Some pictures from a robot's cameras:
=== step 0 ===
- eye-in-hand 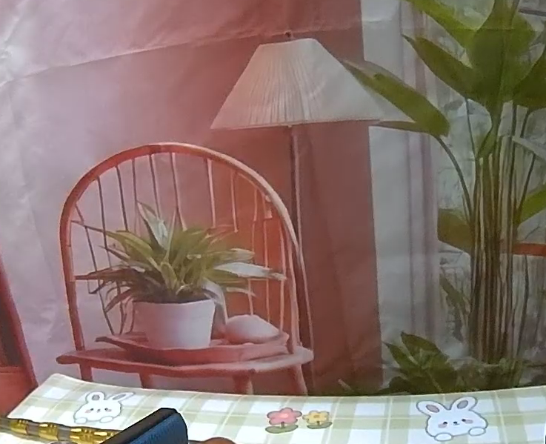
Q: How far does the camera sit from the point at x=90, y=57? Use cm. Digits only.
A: 81.2
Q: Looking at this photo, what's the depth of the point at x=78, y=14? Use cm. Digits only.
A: 79.8
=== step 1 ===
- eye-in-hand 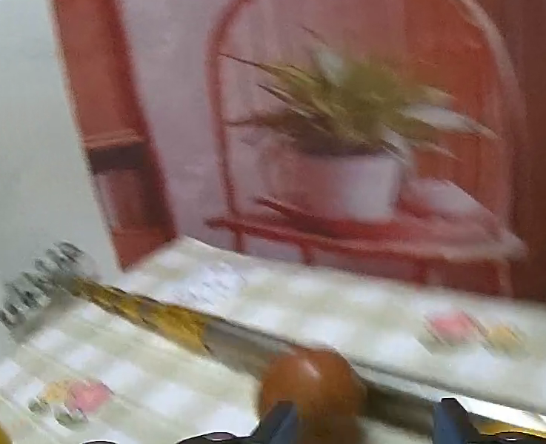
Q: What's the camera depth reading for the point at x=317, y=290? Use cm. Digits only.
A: 52.3
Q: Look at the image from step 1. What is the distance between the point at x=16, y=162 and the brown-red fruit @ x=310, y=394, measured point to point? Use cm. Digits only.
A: 128.1
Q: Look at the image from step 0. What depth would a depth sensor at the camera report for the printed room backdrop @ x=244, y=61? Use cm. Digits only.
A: 77.7
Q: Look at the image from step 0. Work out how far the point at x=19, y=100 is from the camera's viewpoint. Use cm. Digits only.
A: 84.8
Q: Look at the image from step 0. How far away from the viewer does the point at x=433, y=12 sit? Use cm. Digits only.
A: 71.6
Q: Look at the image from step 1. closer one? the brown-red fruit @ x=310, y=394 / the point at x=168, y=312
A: brown-red fruit @ x=310, y=394
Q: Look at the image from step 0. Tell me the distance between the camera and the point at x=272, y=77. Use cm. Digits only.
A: 77.6
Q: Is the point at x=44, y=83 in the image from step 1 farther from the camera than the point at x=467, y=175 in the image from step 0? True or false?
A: true
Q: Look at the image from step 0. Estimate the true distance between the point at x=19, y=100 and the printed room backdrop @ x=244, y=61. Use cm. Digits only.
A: 38.9
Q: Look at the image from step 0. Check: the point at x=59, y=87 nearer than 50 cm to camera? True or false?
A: false
